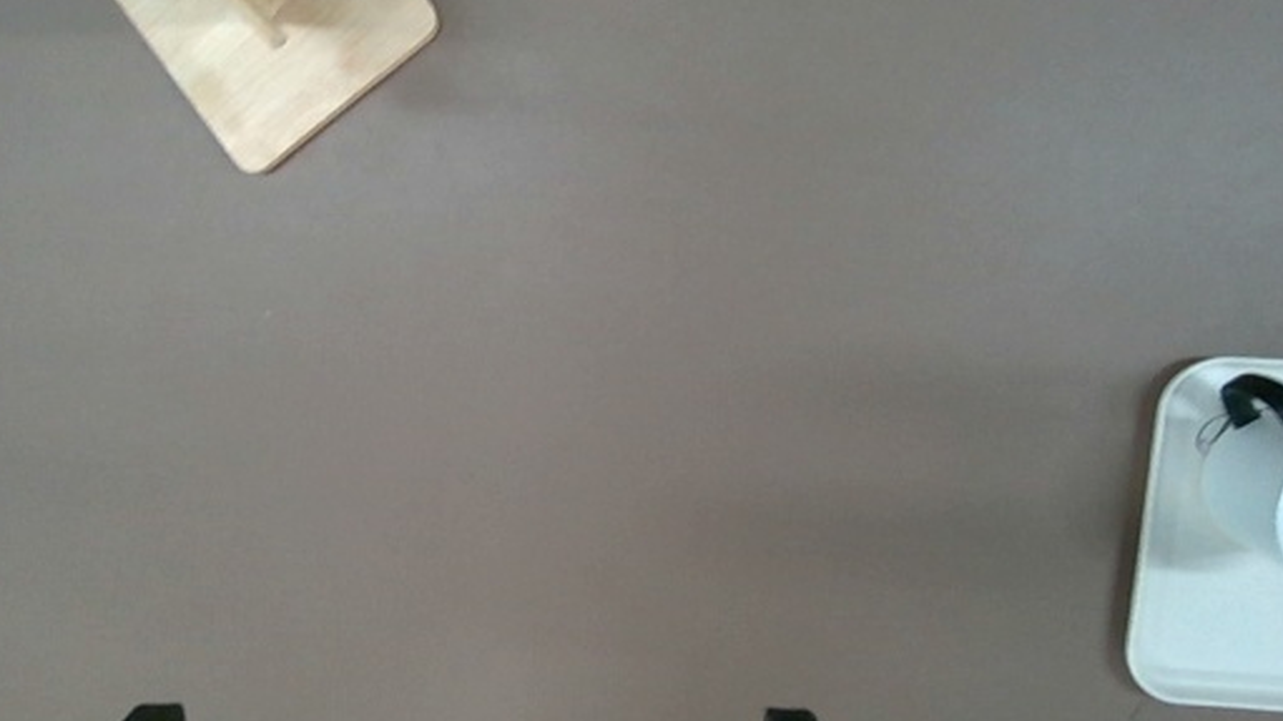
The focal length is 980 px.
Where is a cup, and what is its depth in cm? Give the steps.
Location: (1266, 466)
Edges: (1265, 378), (1265, 551)
Span in the image = 551 − 378 = 173 px
Actual span ≈ 9.9 cm
Depth = focal length × actual span / span in the image = 980 × 9.9 / 173 = 56.1 cm
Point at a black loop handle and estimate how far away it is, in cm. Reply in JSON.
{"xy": [1244, 395], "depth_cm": 55.5}
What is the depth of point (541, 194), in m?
0.620
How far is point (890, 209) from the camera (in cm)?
59.8
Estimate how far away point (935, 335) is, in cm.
60.5
